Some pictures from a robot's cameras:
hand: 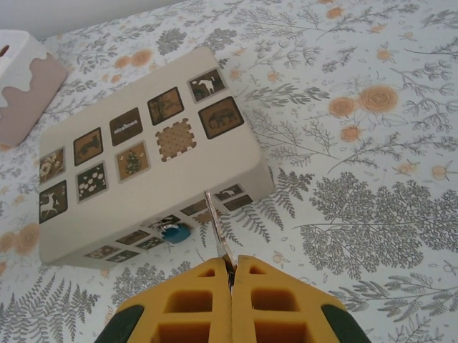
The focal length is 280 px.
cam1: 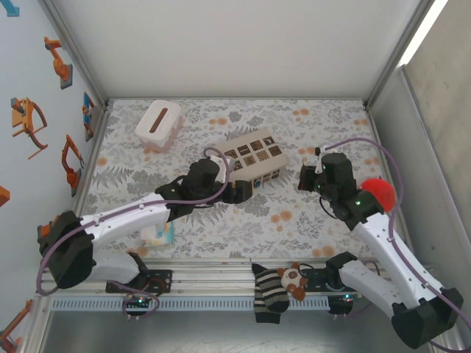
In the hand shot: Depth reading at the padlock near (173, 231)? The distance from the camera to the padlock near (173, 231) comes out to 30.0 centimetres.
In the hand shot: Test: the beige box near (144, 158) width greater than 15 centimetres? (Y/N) Y
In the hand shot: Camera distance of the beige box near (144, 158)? The beige box near (144, 158) is at a depth of 28.8 centimetres.
